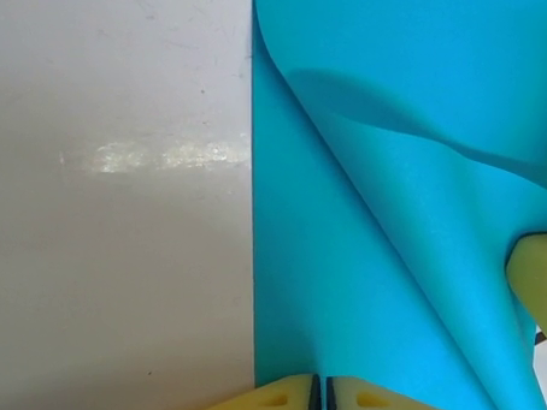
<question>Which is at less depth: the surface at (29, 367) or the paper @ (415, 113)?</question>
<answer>surface at (29, 367)</answer>
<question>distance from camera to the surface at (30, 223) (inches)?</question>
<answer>2.6</answer>
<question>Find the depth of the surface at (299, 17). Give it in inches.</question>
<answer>3.2</answer>
